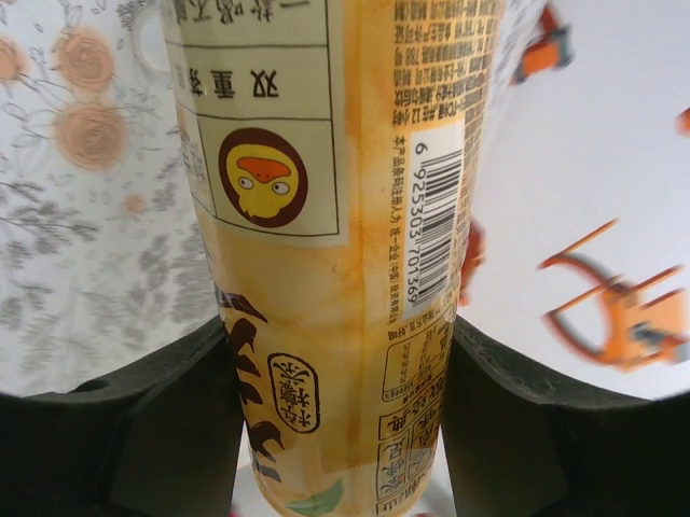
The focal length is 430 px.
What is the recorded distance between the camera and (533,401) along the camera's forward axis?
65mm

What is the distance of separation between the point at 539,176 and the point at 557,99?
0.119 meters

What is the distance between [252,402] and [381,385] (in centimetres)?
3.3

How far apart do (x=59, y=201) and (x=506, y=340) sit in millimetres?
639

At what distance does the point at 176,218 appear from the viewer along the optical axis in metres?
0.319

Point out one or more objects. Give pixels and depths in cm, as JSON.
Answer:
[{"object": "amber bottle", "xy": [335, 215], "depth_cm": 6.9}]

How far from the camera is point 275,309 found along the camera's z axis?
8.1 cm

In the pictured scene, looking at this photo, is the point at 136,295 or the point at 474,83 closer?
the point at 474,83

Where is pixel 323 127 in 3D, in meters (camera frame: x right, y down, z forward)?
(-0.003, -0.019, 0.063)

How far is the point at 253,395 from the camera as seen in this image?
99 mm

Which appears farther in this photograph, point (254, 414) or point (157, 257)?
point (157, 257)

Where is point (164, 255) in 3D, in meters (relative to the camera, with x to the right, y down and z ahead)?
(-0.141, -0.001, 0.326)

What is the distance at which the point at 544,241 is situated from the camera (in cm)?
66.0

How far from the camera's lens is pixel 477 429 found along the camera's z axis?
0.302 ft

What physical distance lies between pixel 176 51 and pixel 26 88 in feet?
0.700

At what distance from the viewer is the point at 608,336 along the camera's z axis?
609 millimetres

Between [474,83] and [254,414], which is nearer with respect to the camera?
[474,83]

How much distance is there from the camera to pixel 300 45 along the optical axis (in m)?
0.058
